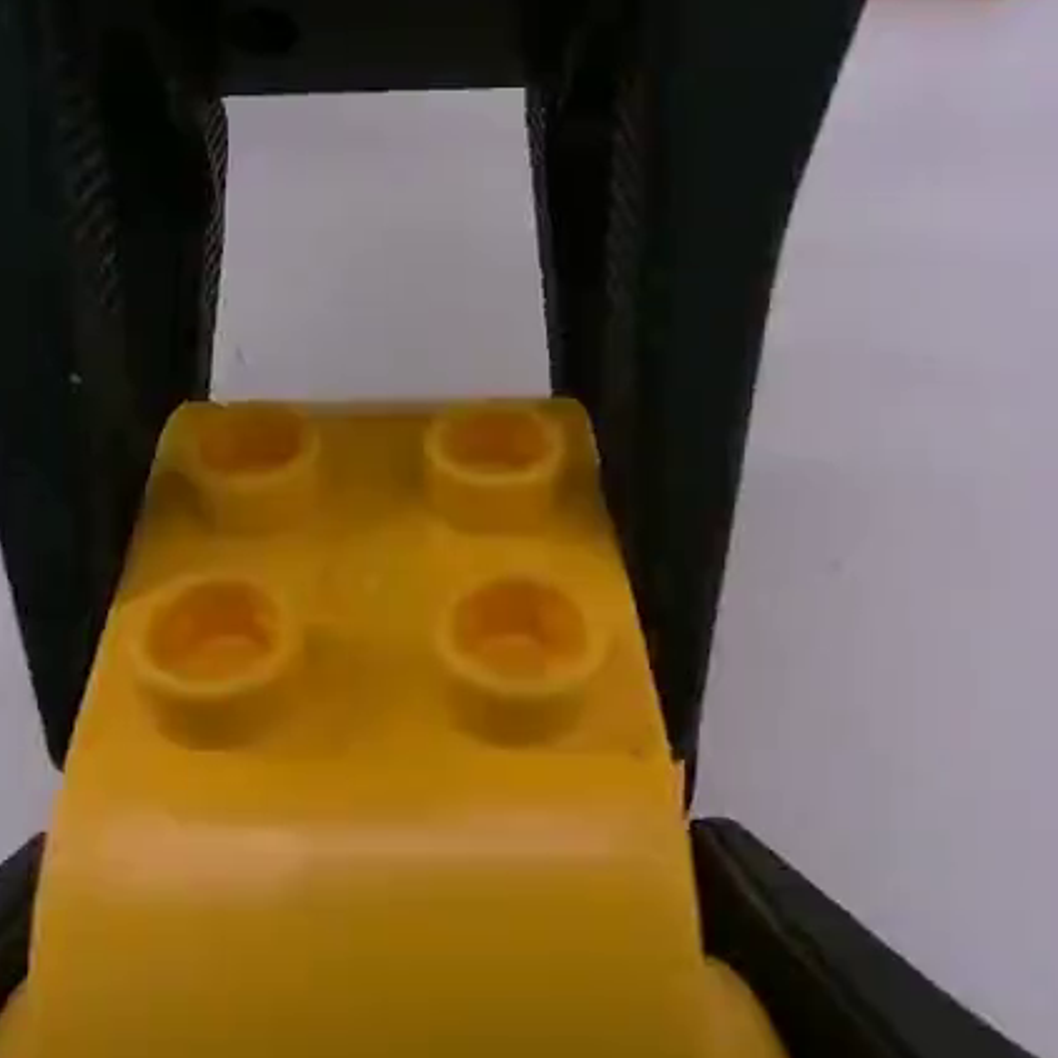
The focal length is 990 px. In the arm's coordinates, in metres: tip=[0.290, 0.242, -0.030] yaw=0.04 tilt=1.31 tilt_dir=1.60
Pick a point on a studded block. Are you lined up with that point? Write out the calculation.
Studded block: pixel (367, 572)
Spot straight below the gripper: (398, 881)
Error right in the picture ≈ -0.003 m
Error up in the picture ≈ -0.002 m
Picture right, in the arm's axes = (cos(yaw), sin(yaw)) = (cos(0.04), sin(0.04)) = (0.999, 0.040)
Picture up, in the arm's axes = (-sin(yaw), cos(yaw)) = (-0.040, 0.999)
Move = error right * picture right + error up * picture up = -0.003 * (0.999, 0.040) + (-0.002) * (-0.040, 0.999) = (-0.003, -0.002) m
Goal = tip + move = (0.290, 0.242) + (-0.003, -0.002) = (0.287, 0.240) m
Length of the move = sqrt((-0.003)^2 + (-0.002)^2) = 0.004 m
Lined up (within 0.02 m)? 0.004 < 0.02, so yes
